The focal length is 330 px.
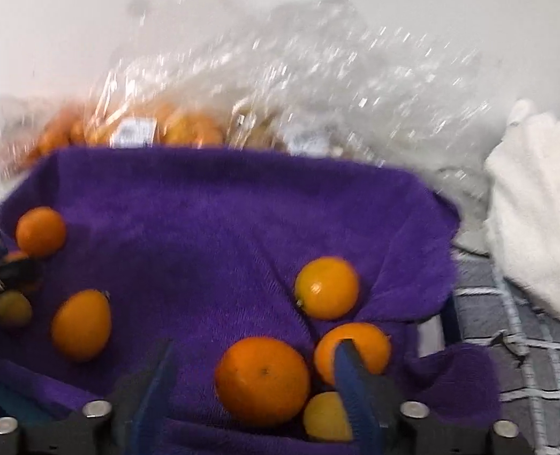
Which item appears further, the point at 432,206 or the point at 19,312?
the point at 432,206

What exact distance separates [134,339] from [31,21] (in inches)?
19.21

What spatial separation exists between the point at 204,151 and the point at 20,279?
6.57 inches

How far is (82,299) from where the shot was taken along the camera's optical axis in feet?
0.483

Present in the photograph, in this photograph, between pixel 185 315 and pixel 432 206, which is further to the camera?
pixel 432 206

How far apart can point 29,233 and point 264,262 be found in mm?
171

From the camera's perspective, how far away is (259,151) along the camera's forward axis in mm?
254

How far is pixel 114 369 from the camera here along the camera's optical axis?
14.5 centimetres

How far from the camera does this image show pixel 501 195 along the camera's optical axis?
9.27 inches

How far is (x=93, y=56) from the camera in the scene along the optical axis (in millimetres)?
351

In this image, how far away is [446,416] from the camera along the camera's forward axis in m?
0.111

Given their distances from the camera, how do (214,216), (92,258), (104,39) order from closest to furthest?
(92,258) < (214,216) < (104,39)

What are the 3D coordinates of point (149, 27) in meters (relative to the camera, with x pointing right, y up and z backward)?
(-0.138, 0.226, -0.296)

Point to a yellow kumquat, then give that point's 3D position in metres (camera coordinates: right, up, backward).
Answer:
(328, 416), at (0.021, -0.076, -0.117)

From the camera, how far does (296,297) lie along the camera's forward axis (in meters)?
0.175

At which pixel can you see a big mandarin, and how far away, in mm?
[262,381], 123 mm

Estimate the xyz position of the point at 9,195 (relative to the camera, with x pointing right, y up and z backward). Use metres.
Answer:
(-0.224, 0.034, -0.207)

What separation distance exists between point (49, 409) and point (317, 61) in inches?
14.05

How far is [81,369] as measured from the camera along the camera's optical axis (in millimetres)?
142
